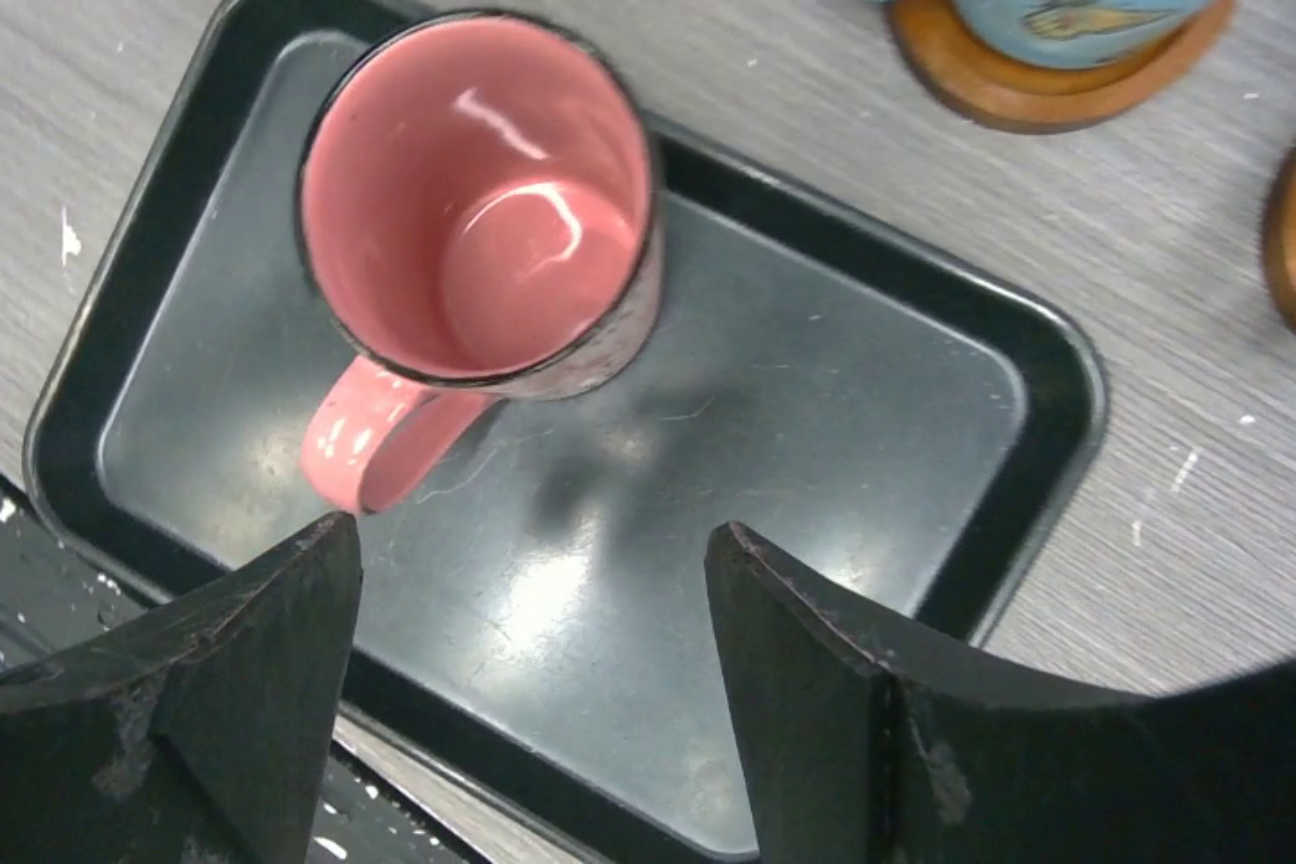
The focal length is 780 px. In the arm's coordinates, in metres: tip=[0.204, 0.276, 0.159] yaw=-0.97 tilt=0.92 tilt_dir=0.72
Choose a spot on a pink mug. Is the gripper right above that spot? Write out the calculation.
Pink mug: at (479, 220)
Going straight down, the gripper lands at: (597, 505)
Offset right in the image ≈ -0.027 m
Offset up in the image ≈ 0.086 m
Image right, in the arm's axes = (cos(yaw), sin(yaw)) = (cos(-0.97), sin(-0.97)) = (0.565, -0.825)
Image up, in the arm's axes = (-sin(yaw), cos(yaw)) = (0.825, 0.565)
Move = offset right * image right + offset up * image up = -0.027 * (0.565, -0.825) + 0.086 * (0.825, 0.565) = (0.056, 0.071) m
New position = tip + move = (0.204, 0.276) + (0.056, 0.071) = (0.260, 0.347) m
Distance to move = sqrt(0.056^2 + 0.071^2) = 0.090 m
Lined up (within 0.02 m)? 0.090 >= 0.02, so no
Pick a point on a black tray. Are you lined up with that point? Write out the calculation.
Black tray: at (855, 404)
Going straight down, the gripper lands at: (597, 505)
Offset right in the image ≈ 0.094 m
Offset up in the image ≈ 0.036 m
Image right, in the arm's axes = (cos(yaw), sin(yaw)) = (cos(-0.97), sin(-0.97)) = (0.565, -0.825)
Image up, in the arm's axes = (-sin(yaw), cos(yaw)) = (0.825, 0.565)
Move = offset right * image right + offset up * image up = 0.094 * (0.565, -0.825) + 0.036 * (0.825, 0.565) = (0.083, -0.057) m
New position = tip + move = (0.204, 0.276) + (0.083, -0.057) = (0.287, 0.219) m
Distance to move = sqrt(0.083^2 + (-0.057)^2) = 0.101 m
Lined up (within 0.02 m)? 0.101 >= 0.02, so no
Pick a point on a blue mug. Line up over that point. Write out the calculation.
Blue mug: at (1052, 40)
Going straight down, the gripper lands at: (597, 505)
Offset right in the image ≈ 0.144 m
Offset up in the image ≈ 0.143 m
Image right, in the arm's axes = (cos(yaw), sin(yaw)) = (cos(-0.97), sin(-0.97)) = (0.565, -0.825)
Image up, in the arm's axes = (-sin(yaw), cos(yaw)) = (0.825, 0.565)
Move = offset right * image right + offset up * image up = 0.144 * (0.565, -0.825) + 0.143 * (0.825, 0.565) = (0.199, -0.038) m
New position = tip + move = (0.204, 0.276) + (0.199, -0.038) = (0.403, 0.238) m
Distance to move = sqrt(0.199^2 + (-0.038)^2) = 0.203 m
Lined up before moving (within 0.02 m)? 0.203 >= 0.02, so no
